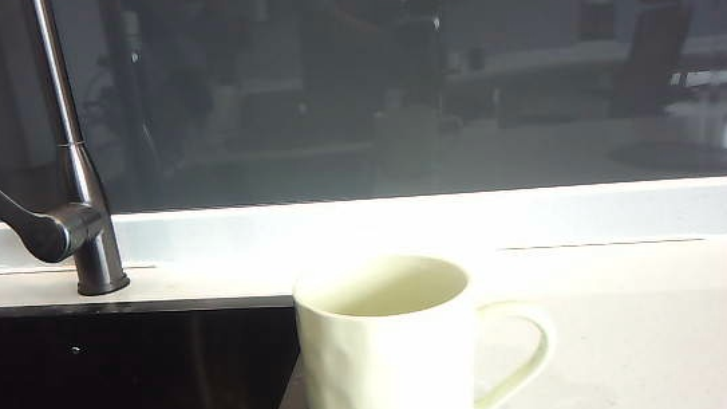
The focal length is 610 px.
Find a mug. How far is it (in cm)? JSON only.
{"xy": [390, 325], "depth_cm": 26.6}
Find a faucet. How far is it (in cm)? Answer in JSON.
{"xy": [76, 228], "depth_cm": 53.7}
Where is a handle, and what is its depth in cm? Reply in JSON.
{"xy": [514, 382], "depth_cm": 30.7}
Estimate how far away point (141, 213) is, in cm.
64.4
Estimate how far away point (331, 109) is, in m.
0.598
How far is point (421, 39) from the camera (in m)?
0.569
